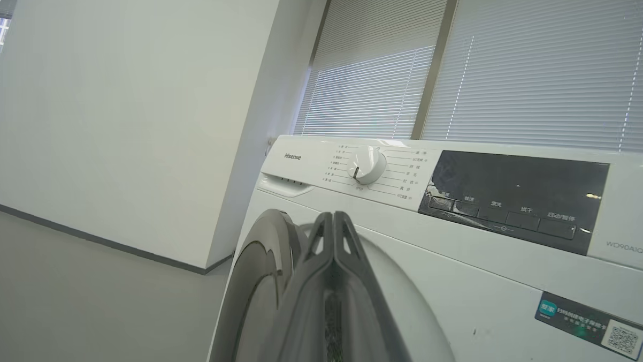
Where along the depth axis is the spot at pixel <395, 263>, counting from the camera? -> about 28.2 cm
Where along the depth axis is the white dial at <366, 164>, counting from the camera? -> about 34.2 cm
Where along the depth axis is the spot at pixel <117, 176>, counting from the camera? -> about 143.3 cm
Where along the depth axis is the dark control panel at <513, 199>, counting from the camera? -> about 23.2 cm
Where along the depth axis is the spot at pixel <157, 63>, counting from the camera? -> about 145.2 cm
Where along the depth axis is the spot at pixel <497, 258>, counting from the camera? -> about 22.4 cm
